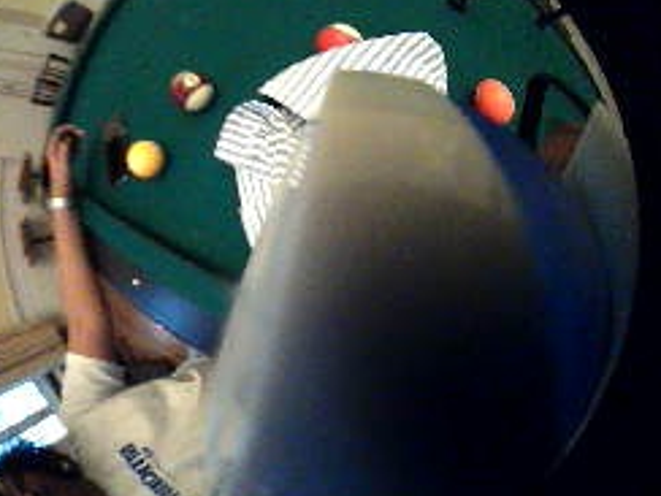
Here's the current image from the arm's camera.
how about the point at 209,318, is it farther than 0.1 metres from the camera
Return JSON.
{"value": true}
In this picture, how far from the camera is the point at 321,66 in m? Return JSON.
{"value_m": 0.169}
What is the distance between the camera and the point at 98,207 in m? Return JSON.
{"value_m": 0.224}
